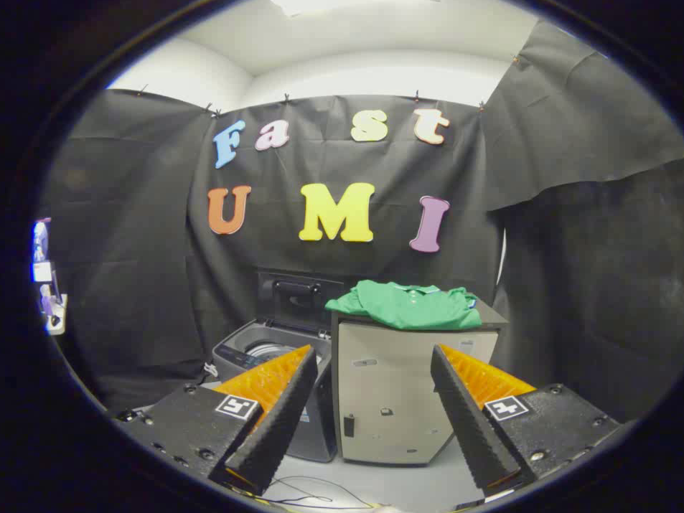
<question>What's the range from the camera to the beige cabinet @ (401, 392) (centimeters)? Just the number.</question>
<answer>49.0</answer>
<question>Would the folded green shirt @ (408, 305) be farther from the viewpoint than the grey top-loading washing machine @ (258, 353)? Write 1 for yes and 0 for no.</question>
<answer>0</answer>
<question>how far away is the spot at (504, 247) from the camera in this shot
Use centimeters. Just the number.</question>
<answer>87.6</answer>
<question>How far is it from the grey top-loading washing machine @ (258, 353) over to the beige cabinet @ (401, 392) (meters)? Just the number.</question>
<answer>0.565</answer>
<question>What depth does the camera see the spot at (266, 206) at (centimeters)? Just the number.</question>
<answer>118.5</answer>
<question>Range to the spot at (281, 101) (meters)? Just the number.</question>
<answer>1.118</answer>
